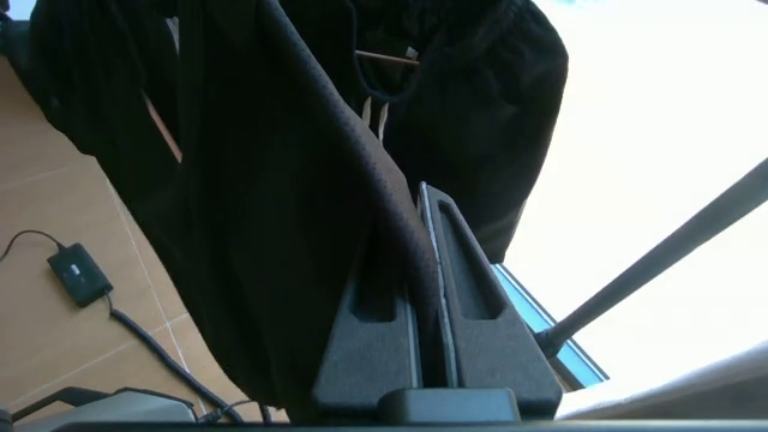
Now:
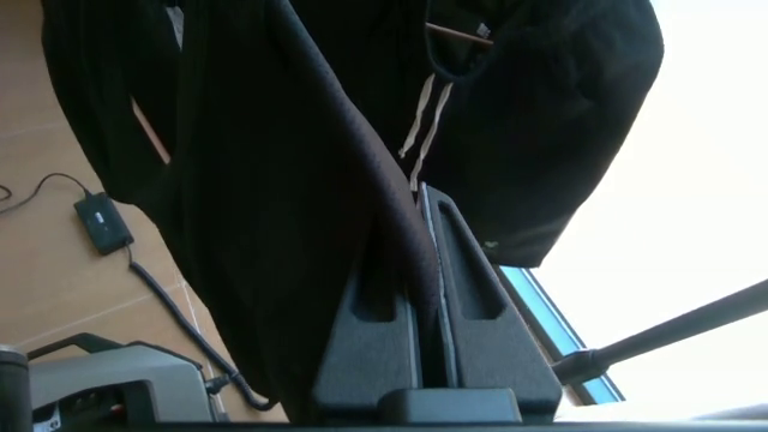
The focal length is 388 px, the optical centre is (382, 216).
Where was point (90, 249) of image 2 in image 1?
[68, 302]
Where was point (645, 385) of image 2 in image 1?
[625, 364]
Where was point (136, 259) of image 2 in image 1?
[116, 307]
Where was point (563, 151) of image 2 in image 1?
[499, 153]
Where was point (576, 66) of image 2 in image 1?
[495, 77]
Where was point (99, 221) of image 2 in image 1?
[75, 273]
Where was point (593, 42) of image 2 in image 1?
[506, 55]
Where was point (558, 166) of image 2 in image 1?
[497, 167]
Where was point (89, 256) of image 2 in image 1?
[67, 309]
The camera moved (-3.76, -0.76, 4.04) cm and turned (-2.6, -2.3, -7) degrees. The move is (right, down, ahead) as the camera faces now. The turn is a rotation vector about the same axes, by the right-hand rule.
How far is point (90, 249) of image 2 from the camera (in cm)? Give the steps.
Match in image 1: (68, 302)
Lens distortion: small
With the camera's turn undone = (68, 302) rotated by (2.6, 2.3, 7) degrees = (88, 245)
Parallax in y = 245 - 249 = -4 px, too small to triangulate
Depth ≈ 126.0 cm
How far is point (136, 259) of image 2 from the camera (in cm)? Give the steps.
Match in image 1: (116, 307)
Lens distortion: small
With the camera's turn undone = (116, 307) rotated by (2.6, 2.3, 7) degrees = (133, 256)
Parallax in x = 133 - 136 = -3 px, too small to triangulate
Depth ≈ 126.5 cm
